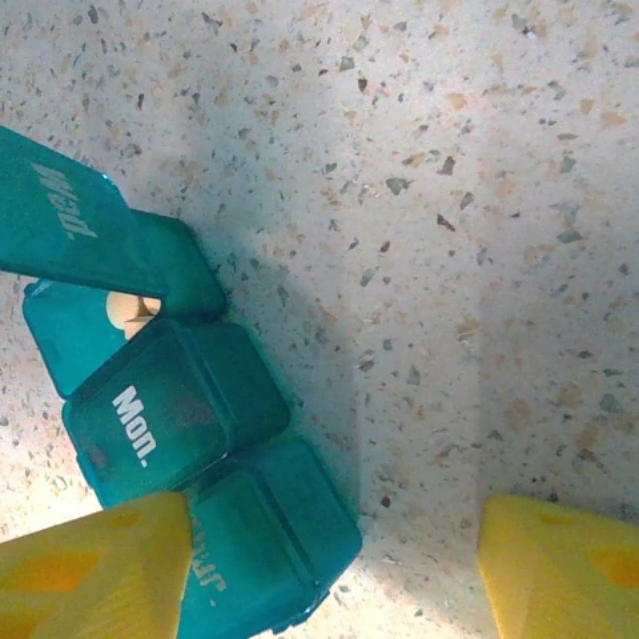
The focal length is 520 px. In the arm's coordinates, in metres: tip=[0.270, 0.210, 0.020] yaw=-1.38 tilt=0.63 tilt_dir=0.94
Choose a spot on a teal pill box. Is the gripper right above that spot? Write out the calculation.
Teal pill box: at (268, 526)
Going straight down, the gripper lands at: (364, 497)
Error right in the image ≈ -0.010 m
Error up in the image ≈ 0.000 m
Image right, in the arm's axes = (cos(yaw), sin(yaw)) = (cos(-1.38), sin(-1.38)) = (0.190, -0.982)
Image up, in the arm's axes = (-sin(yaw), cos(yaw)) = (0.982, 0.190)
Move = error right × image right + error up × image up = -0.010 × (0.190, -0.982) + 0.000 × (0.982, 0.190) = (-0.002, 0.010) m
Target = tip + move = (0.270, 0.210) + (-0.002, 0.010) = (0.268, 0.220) m
Distance to move = √((-0.002)² + 0.010²) = 0.010 m
Lined up (within 0.02 m)? 0.010 < 0.02, so yes
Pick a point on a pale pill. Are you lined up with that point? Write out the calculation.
Pale pill: at (125, 316)
Going straight down, the gripper lands at: (364, 497)
Error right in the image ≈ -0.049 m
Error up in the image ≈ 0.037 m
Image right, in the arm's axes = (cos(yaw), sin(yaw)) = (cos(-1.38), sin(-1.38)) = (0.190, -0.982)
Image up, in the arm's axes = (-sin(yaw), cos(yaw)) = (0.982, 0.190)
Move = error right × image right + error up × image up = -0.049 × (0.190, -0.982) + 0.037 × (0.982, 0.190) = (0.027, 0.055) m
Target = tip + move = (0.270, 0.210) + (0.027, 0.055) = (0.297, 0.265) m
Distance to move = √(0.027² + 0.055²) = 0.061 m
Lined up (within 0.02 m)? 0.061 ≥ 0.02, so no
